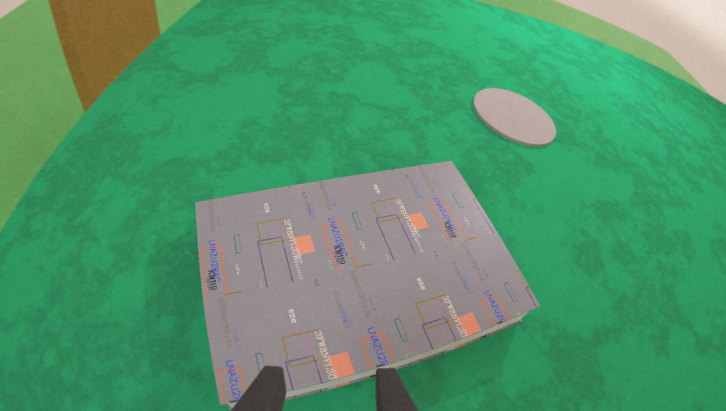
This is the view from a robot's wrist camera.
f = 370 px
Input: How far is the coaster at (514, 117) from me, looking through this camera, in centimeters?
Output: around 37.5 centimeters
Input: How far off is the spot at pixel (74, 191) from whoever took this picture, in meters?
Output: around 0.243 meters
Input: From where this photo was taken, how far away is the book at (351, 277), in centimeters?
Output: around 20.5 centimeters
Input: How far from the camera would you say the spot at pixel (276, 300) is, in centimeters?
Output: around 19.0 centimeters
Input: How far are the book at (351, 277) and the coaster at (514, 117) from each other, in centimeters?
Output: around 27.9 centimeters
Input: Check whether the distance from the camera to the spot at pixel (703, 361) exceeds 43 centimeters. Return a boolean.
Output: false
